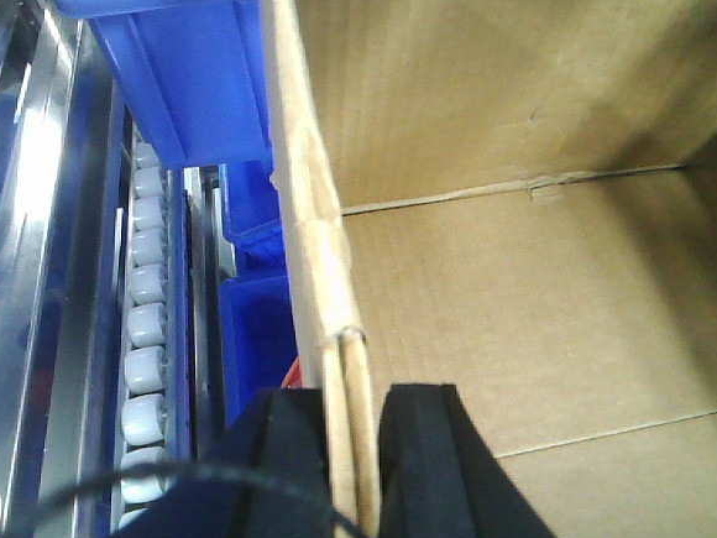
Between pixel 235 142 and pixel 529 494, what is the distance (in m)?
0.355

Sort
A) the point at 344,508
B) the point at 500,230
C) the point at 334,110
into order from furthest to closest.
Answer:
the point at 500,230
the point at 334,110
the point at 344,508

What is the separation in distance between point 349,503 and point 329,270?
3.9 centimetres

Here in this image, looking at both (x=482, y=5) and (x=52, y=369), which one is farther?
(x=52, y=369)

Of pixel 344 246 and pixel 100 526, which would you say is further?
pixel 100 526

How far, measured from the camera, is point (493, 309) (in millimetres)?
327

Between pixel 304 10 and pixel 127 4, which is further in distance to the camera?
pixel 127 4

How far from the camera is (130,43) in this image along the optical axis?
39.7 centimetres

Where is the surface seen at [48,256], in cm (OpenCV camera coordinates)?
(-22.9, -0.9, 45.0)

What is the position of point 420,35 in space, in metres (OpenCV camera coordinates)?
(0.025, -0.096, 0.248)

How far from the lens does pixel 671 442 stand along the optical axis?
12.22 inches

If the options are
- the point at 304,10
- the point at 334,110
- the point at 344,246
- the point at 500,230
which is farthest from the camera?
the point at 500,230

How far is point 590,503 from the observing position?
0.293 meters

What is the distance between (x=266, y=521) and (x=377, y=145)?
250mm

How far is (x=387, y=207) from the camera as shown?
14.17 inches

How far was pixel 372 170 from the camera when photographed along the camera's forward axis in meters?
0.326

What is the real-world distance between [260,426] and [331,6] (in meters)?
0.177

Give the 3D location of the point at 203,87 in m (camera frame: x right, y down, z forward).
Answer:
(-0.115, -0.135, 0.447)

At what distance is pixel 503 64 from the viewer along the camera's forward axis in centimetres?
27.8

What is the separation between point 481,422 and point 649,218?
159 millimetres

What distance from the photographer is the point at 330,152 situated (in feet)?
1.014

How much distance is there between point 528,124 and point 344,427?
0.263 m

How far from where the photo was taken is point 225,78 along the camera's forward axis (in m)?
0.441
